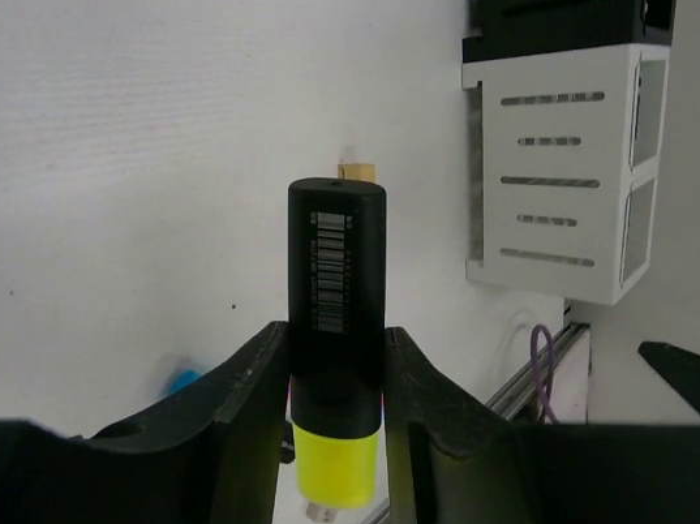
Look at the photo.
### Roughly how far is the spot at x=233, y=465 from the spot at x=550, y=376 in the actual scene, in inches? Leave out the unit.
24.3

### Depth of the spot at x=550, y=376 from the viewer, in inches? Leave out the unit.
24.5

### Where along the depth axis is the spot at x=304, y=417, counting from the camera, in inches? Leave out the unit.
5.7

